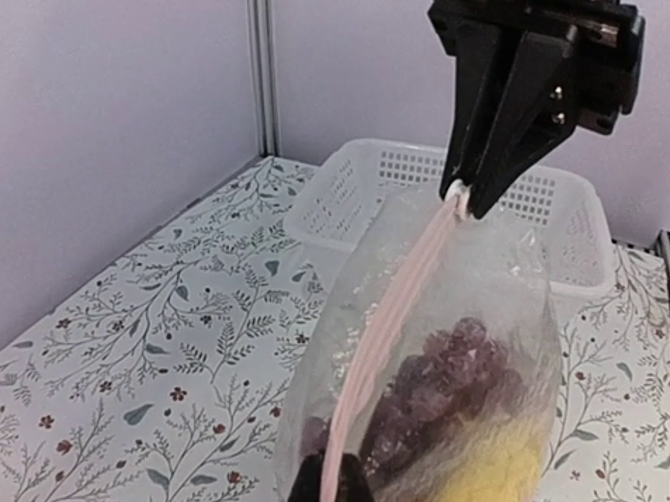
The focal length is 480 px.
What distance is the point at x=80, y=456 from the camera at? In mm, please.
Approx. 374 millimetres
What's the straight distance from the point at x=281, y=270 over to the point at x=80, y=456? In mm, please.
Approx. 327 millimetres
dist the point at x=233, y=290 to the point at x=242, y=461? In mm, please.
Approx. 234 millimetres
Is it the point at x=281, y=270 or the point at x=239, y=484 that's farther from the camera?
The point at x=281, y=270
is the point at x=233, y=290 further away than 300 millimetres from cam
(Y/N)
Y
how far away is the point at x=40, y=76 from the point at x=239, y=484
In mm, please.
Approx. 475 millimetres
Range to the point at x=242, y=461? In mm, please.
Approx. 384 millimetres
